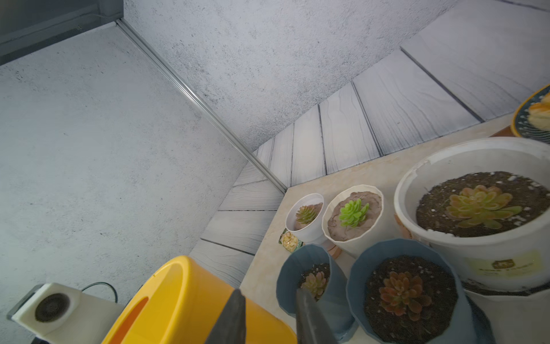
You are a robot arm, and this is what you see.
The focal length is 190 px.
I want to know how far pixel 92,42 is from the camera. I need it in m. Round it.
0.69 m

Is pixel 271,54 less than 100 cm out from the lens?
yes

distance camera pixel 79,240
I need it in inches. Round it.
23 in

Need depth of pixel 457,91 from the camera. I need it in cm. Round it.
44 cm

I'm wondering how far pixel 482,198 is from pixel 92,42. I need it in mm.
1121 mm

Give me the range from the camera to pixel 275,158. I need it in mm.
933 mm

